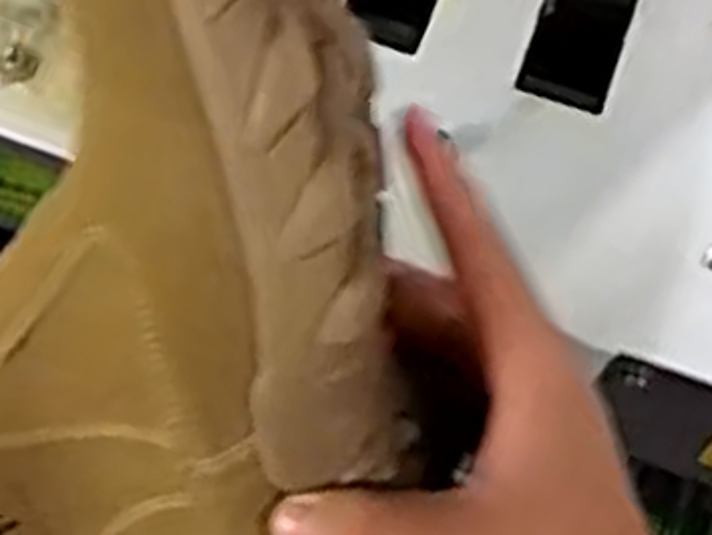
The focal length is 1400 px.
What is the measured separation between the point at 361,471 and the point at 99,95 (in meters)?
0.118

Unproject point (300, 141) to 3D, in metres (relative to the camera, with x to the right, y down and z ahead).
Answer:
(-0.012, -0.028, 0.314)

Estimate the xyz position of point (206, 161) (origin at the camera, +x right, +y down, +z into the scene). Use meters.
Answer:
(-0.035, -0.025, 0.323)

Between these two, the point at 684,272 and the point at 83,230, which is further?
the point at 684,272

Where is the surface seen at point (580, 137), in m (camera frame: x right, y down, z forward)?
(0.092, -0.054, 0.585)

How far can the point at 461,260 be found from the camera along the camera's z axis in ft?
1.285

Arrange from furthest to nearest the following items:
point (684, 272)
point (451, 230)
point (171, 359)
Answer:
point (684, 272) → point (451, 230) → point (171, 359)

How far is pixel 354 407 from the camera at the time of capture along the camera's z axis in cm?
36.3

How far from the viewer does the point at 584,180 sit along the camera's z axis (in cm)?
58.0

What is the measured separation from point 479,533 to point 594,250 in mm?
235

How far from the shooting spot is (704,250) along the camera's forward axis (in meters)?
0.573

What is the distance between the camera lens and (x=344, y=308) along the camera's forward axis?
0.337 meters

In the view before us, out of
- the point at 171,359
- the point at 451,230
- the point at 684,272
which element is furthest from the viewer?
the point at 684,272

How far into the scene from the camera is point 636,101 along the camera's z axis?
1.941 ft

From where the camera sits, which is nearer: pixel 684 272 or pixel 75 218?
pixel 75 218

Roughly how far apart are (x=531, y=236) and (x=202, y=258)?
0.252 metres

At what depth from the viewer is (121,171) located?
34.5cm

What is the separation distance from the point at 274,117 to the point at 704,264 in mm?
305

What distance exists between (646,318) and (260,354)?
0.253 metres

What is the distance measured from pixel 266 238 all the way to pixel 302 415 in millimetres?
53

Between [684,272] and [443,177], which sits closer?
[443,177]

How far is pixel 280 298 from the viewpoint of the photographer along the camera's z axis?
334mm

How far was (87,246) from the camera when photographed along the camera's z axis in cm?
36.0
